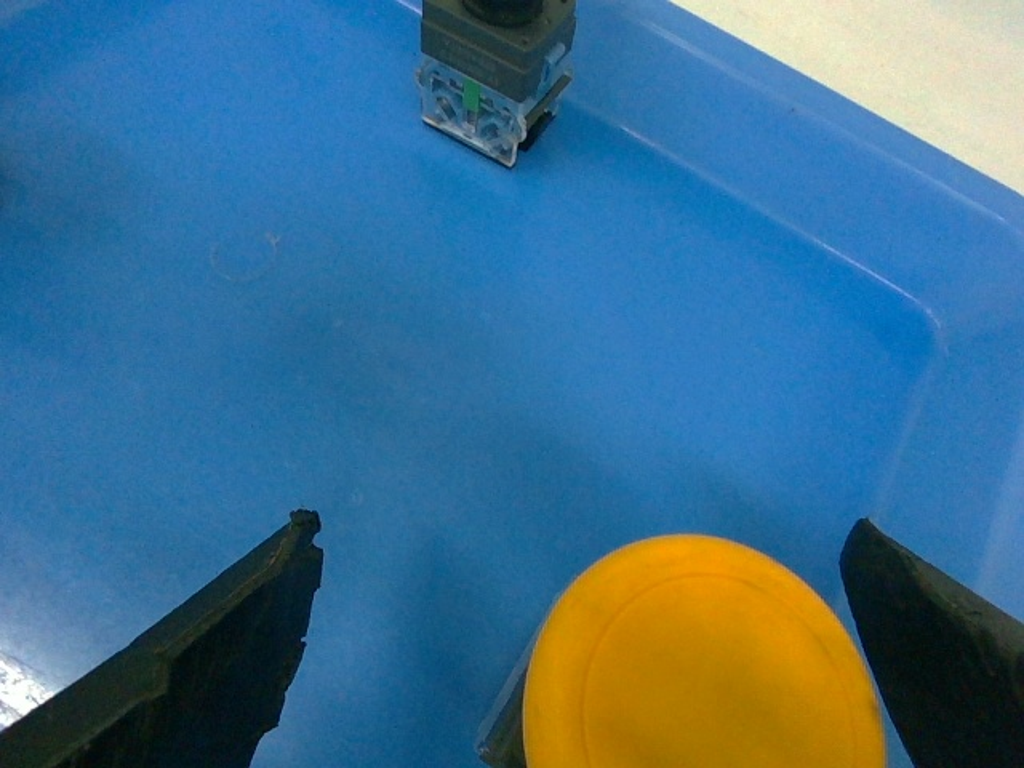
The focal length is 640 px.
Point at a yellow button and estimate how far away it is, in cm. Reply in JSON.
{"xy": [704, 656], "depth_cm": 6.8}
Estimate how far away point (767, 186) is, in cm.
19.6
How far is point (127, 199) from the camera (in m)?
0.170
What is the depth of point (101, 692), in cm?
6.4
